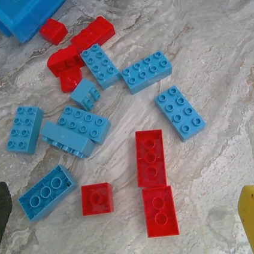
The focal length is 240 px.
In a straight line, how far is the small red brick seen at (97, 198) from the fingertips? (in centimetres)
about 18.4 cm
